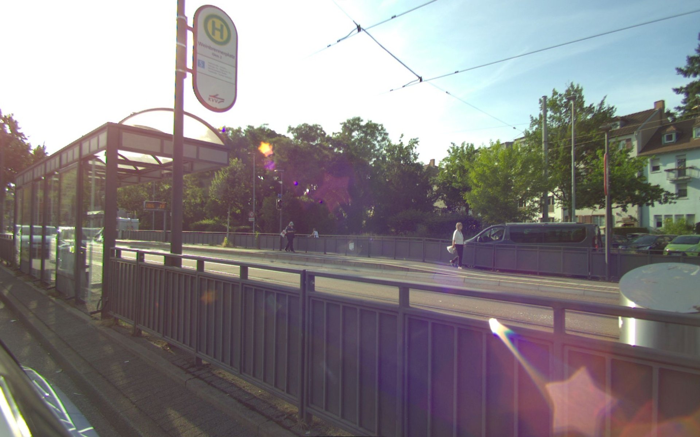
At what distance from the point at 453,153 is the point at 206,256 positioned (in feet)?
76.7

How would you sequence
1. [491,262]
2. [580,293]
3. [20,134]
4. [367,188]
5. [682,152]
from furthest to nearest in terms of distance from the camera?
[682,152] > [367,188] > [20,134] > [491,262] > [580,293]

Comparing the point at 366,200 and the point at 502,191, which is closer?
the point at 502,191

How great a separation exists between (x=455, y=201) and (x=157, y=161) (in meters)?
29.3

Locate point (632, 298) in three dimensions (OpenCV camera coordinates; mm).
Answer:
(6467, 1786, 8176)

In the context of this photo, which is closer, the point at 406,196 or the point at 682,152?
the point at 406,196

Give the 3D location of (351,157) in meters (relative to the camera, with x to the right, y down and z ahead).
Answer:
(0.60, -4.99, 31.38)

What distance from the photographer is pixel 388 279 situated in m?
11.5

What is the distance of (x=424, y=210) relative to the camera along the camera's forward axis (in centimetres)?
3218

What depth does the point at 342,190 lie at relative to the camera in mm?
31462

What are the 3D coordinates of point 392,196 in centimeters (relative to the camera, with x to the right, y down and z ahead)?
(439, -181, 3316)

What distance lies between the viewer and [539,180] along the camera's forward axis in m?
25.5

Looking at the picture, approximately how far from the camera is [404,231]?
94.3 ft

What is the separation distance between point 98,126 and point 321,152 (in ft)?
86.5

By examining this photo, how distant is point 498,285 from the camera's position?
1007 centimetres

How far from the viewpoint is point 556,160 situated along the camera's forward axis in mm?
36093

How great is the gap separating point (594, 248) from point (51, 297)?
13648mm

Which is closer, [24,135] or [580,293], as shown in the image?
[580,293]

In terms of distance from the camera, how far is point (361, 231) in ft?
114

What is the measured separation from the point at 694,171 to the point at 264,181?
4933 cm

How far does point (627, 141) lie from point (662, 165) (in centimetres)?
456

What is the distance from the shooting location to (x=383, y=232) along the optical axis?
1293 inches

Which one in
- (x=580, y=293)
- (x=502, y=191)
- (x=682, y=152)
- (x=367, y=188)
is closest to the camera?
(x=580, y=293)
